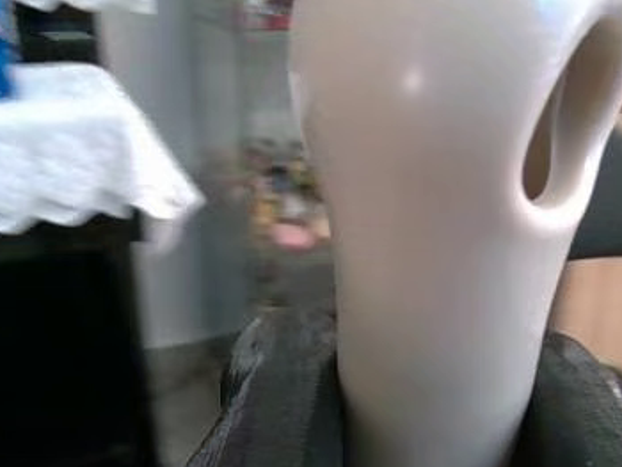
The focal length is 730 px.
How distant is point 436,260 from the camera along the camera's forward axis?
0.061 m

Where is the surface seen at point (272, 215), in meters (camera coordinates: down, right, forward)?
(-0.029, -0.063, 1.260)

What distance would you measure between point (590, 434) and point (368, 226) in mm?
28

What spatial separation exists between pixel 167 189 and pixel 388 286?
735mm

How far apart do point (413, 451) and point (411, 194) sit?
0.027 m

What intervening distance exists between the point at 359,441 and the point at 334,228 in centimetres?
2.3

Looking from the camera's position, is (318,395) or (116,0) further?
(116,0)

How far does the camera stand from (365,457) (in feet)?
0.243

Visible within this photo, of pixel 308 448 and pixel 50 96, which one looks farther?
pixel 50 96

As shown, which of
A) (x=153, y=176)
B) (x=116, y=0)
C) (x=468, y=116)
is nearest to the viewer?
(x=468, y=116)

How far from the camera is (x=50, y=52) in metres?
0.955

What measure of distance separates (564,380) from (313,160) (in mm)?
33

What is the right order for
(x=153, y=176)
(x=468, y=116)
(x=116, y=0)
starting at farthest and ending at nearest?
(x=116, y=0), (x=153, y=176), (x=468, y=116)

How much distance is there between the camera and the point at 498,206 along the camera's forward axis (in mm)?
60

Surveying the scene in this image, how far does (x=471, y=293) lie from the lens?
62 millimetres

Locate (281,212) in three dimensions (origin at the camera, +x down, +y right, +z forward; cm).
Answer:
(-3.6, -4.9, 129.4)

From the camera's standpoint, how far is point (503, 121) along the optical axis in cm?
5.9

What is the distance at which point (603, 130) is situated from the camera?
64 millimetres

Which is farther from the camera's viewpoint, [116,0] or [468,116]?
[116,0]

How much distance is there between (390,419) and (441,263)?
18 mm

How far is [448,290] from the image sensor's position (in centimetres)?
6.2

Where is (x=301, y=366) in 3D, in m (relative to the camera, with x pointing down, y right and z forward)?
(0.014, -0.001, 0.074)

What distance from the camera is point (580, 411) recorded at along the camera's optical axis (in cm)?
6.6
